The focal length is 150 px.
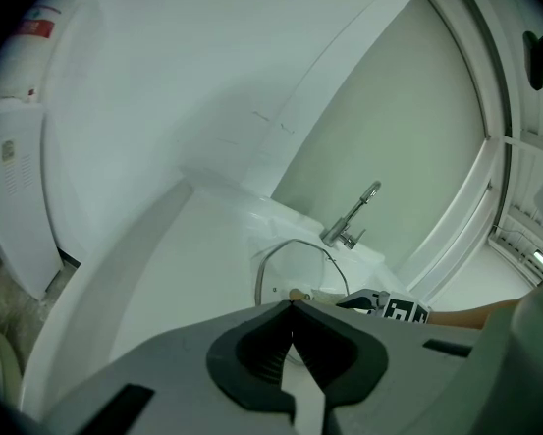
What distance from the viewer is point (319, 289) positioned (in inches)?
18.93

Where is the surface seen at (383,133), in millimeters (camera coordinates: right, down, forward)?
(500, -403, 526)

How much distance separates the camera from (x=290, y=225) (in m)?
0.477

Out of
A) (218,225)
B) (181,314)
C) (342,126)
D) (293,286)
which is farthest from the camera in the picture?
(342,126)

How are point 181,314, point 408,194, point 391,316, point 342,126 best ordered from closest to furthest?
1. point 181,314
2. point 391,316
3. point 342,126
4. point 408,194

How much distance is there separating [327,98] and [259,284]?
19.45 inches

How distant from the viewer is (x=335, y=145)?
1.776 feet

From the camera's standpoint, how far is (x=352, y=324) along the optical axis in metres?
0.059

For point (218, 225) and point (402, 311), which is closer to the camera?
point (402, 311)

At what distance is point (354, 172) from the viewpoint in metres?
0.602

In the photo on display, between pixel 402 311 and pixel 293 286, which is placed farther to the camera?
pixel 293 286

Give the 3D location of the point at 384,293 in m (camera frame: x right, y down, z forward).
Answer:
(0.227, 0.153, 0.228)

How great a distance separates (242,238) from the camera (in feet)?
1.106

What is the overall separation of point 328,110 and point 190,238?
610 millimetres

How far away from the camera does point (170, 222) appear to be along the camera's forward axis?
244mm

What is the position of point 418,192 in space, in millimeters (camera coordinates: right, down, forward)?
(984, -189, 724)

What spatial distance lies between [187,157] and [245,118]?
187mm

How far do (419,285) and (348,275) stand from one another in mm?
2362

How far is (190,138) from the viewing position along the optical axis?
1.160 feet

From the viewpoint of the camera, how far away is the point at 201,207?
345 mm

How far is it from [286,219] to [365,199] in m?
0.243

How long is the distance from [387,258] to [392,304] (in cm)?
112.4
